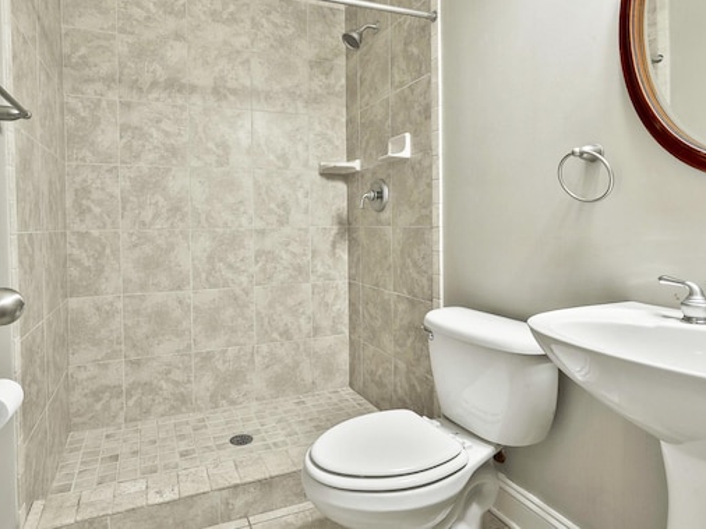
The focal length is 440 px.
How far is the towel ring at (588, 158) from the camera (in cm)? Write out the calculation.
Endpoints: (586, 145), (586, 203)
Physical span ≈ 15.2 cm
Apparent span = 203 - 145 = 58 px
Depth = focal length × physical span / apparent span = 440 × 15.2 / 58 = 115.3 cm
